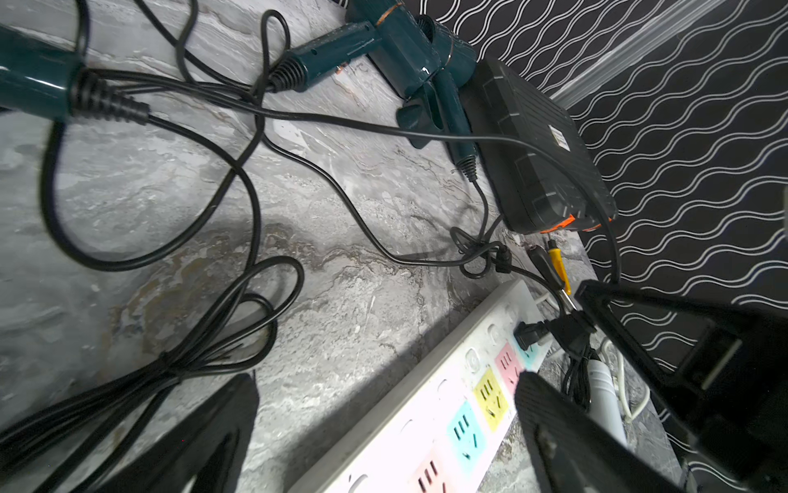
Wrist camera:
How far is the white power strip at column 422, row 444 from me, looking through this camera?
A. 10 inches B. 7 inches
B.
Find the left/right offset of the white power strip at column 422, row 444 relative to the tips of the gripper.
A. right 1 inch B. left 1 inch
A.
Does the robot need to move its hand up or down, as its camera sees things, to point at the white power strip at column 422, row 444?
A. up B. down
B.
